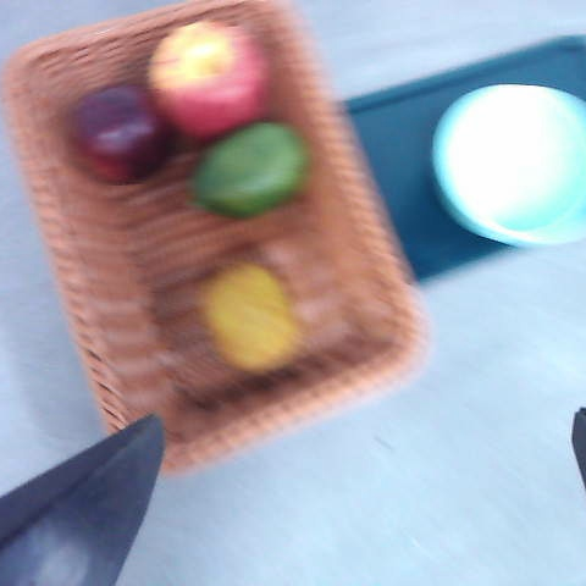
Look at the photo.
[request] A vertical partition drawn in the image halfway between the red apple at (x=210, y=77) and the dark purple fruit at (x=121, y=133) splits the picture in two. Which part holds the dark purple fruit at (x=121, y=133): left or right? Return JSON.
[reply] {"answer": "left"}
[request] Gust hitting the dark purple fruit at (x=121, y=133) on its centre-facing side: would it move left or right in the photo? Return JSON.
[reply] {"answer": "left"}
